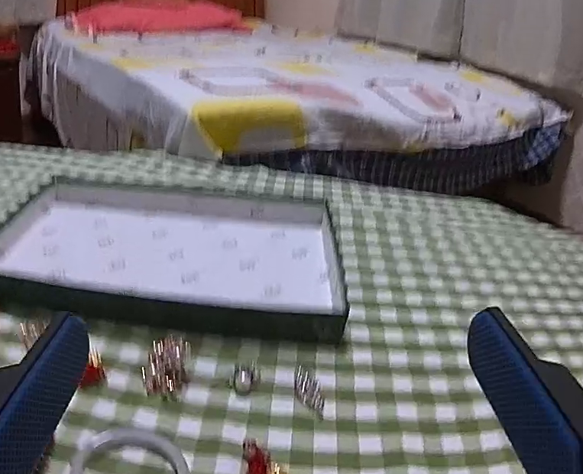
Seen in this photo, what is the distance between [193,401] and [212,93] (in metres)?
0.662

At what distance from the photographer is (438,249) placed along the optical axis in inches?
20.65

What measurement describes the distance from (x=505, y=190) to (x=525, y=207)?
11.3 centimetres

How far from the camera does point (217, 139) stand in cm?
75.7

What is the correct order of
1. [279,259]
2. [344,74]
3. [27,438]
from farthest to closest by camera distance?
[344,74], [279,259], [27,438]

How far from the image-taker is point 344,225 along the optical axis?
21.77 inches

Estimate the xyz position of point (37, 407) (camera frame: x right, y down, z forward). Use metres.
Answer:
(-0.051, 0.036, 0.082)

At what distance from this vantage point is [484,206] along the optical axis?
0.699 meters

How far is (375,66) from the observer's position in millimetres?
1508

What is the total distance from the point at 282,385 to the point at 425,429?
106 millimetres

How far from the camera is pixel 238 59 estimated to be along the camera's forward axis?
4.305ft

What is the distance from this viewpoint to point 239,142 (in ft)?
2.572

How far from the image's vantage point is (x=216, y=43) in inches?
68.42

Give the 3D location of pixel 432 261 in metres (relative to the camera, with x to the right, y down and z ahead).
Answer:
(0.154, 0.028, 0.500)

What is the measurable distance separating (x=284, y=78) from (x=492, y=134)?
2.055 feet

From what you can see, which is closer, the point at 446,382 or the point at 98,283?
the point at 446,382

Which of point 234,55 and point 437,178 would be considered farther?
point 234,55

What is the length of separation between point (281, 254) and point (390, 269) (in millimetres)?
114

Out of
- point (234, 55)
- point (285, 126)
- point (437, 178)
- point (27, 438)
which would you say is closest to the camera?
point (27, 438)

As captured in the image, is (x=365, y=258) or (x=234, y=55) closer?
(x=365, y=258)

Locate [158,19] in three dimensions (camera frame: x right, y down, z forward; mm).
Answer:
(-662, -1073, 2089)

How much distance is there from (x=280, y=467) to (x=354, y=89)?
97.8cm

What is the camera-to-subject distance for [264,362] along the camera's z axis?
0.343 m
